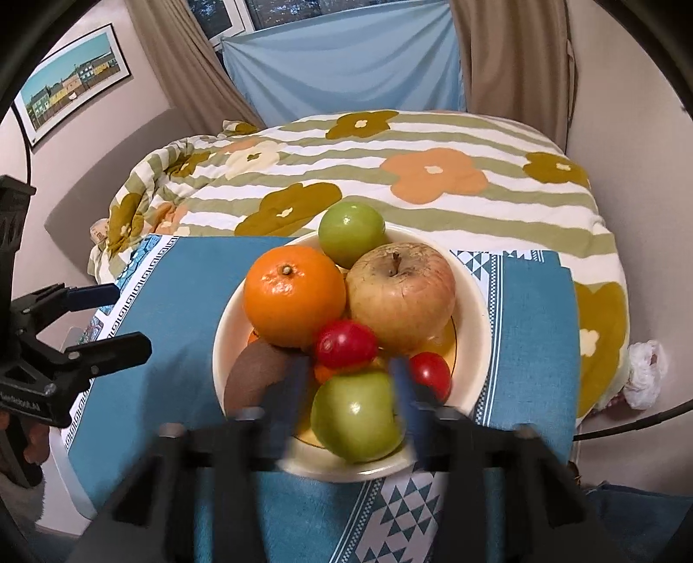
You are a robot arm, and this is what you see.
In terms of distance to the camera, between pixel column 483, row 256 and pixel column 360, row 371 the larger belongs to pixel column 483, row 256.
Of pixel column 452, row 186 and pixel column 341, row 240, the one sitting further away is pixel column 452, row 186.
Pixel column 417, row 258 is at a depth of 15.0 cm.
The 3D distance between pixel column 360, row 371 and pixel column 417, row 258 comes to 7.2 cm.
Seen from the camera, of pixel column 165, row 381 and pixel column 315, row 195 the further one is pixel column 315, row 195.
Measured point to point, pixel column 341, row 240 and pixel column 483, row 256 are 12.8 cm apart.
